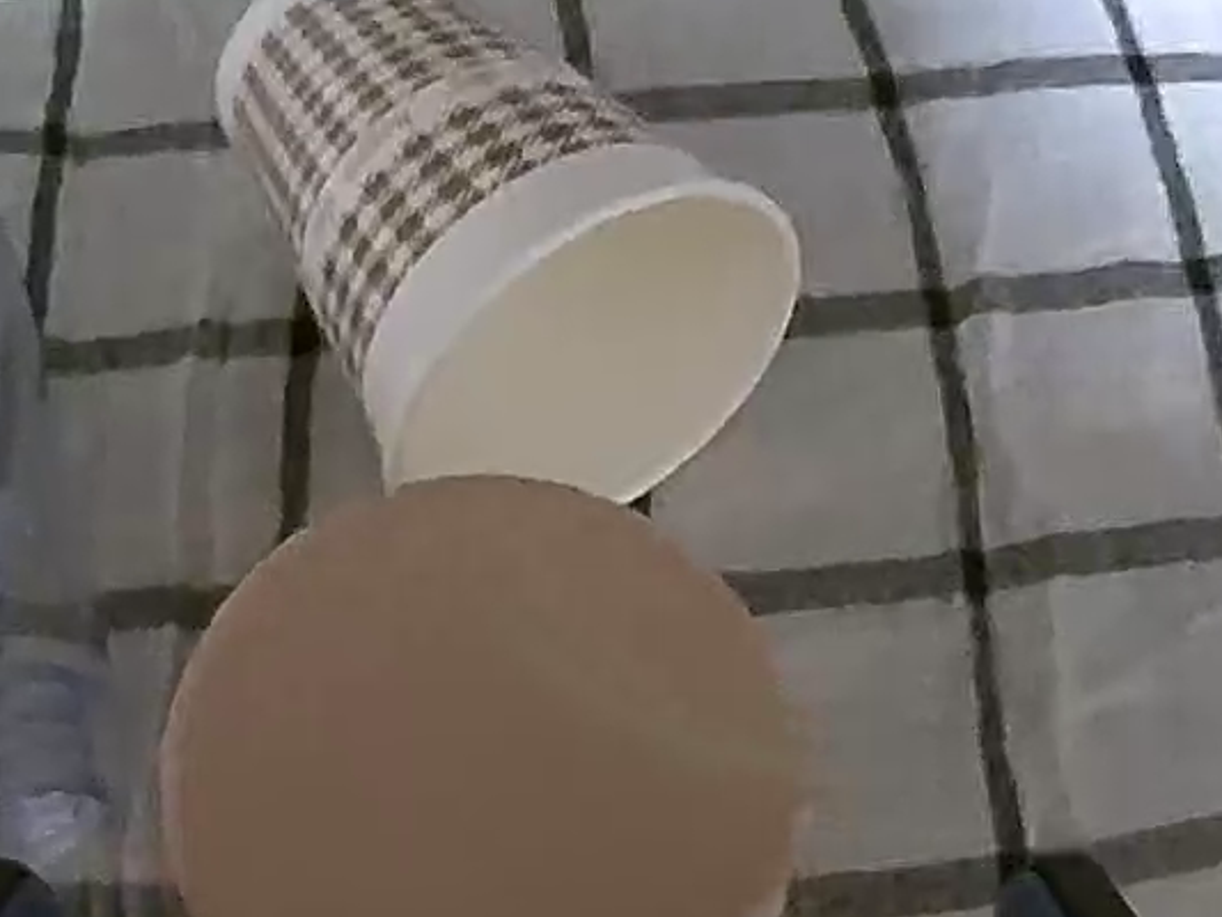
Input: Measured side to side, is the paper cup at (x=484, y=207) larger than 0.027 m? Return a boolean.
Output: true
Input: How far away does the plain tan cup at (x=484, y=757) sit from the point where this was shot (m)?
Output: 0.121 m
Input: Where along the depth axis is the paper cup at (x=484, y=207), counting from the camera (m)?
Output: 0.192 m
